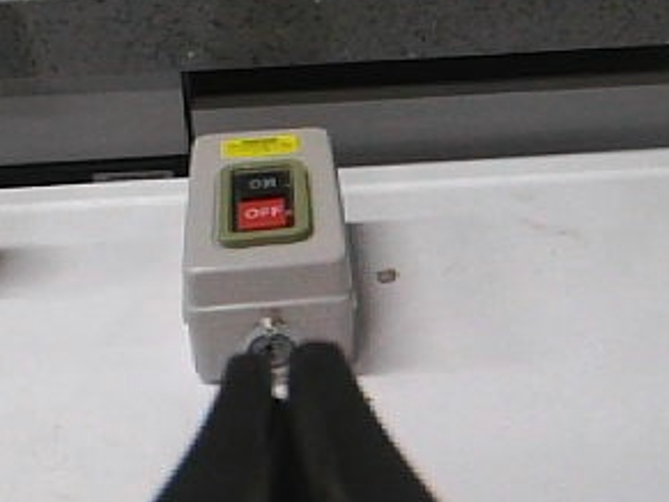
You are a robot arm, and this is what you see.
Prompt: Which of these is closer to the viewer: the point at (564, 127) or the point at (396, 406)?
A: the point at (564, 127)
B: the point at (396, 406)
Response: B

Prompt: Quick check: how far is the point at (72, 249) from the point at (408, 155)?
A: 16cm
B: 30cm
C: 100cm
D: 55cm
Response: A

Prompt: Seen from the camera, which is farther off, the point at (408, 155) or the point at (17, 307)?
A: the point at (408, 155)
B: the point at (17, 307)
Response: A

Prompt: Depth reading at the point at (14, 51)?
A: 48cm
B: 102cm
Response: A

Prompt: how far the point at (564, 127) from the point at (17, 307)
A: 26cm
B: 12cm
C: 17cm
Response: A

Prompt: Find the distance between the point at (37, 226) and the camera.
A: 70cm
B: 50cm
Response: B

